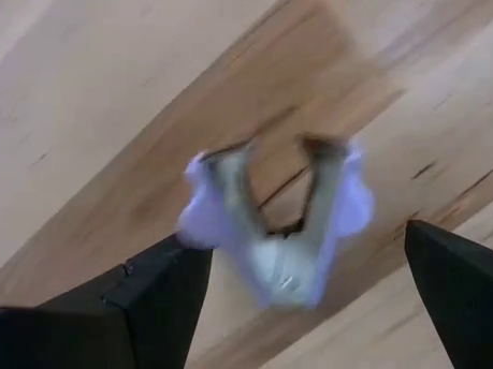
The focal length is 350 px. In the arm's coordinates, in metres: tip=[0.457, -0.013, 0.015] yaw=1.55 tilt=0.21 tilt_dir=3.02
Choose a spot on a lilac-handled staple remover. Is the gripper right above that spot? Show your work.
Lilac-handled staple remover: pixel (283, 260)
Where the gripper would land: (309, 239)
Error right in the image ≈ -0.009 m
Error up in the image ≈ -0.002 m
Image right, in the arm's axes = (cos(yaw), sin(yaw)) = (cos(1.55), sin(1.55)) = (0.021, 1.000)
Image up, in the arm's axes = (-sin(yaw), cos(yaw)) = (-1.000, 0.021)
Move = error right × image right + error up × image up = -0.009 × (0.021, 1.000) + (-0.002) × (-1.000, 0.021) = (0.002, -0.009) m
Goal = tip + move = (0.457, -0.013) + (0.002, -0.009) = (0.459, -0.022) m
Distance to move = √(0.002² + (-0.009)²) = 0.009 m
Lined up (within 0.02 m)? 0.009 < 0.02, so yes
